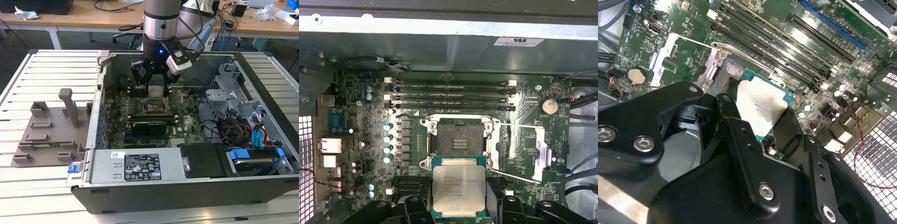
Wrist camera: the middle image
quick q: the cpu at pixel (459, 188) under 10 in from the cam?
Yes
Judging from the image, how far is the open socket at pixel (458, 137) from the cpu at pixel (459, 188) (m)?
About 0.10 m, straight-line.
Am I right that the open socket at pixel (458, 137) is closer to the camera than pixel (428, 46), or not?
No
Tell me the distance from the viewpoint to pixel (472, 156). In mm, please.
It's about 154 mm away.
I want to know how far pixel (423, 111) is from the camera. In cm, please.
23 cm, roughly.
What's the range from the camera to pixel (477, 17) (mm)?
Roughly 84 mm from the viewpoint.
